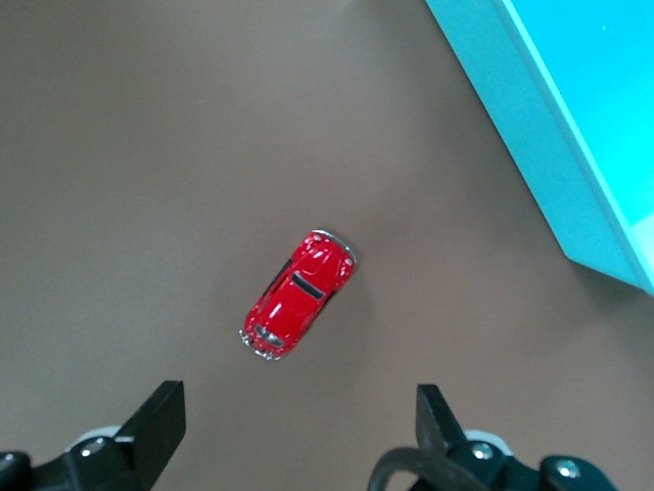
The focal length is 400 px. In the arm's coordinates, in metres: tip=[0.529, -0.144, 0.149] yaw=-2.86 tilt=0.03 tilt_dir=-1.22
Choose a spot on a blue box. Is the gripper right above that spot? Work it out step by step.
Blue box: pixel (559, 71)
Spot straight below the gripper: (313, 312)
Error right in the image ≈ 0.188 m
Error up in the image ≈ 0.179 m
Image right, in the arm's axes = (cos(yaw), sin(yaw)) = (cos(-2.86), sin(-2.86)) = (-0.961, -0.278)
Image up, in the arm's axes = (-sin(yaw), cos(yaw)) = (0.278, -0.961)
Move = error right * image right + error up * image up = 0.188 * (-0.961, -0.278) + 0.179 * (0.278, -0.961) = (-0.131, -0.224) m
Goal = tip + move = (0.529, -0.144) + (-0.131, -0.224) = (0.398, -0.368) m
Distance to move = sqrt((-0.131)^2 + (-0.224)^2) = 0.259 m
Lined up (within 0.02 m)? 0.259 >= 0.02, so no
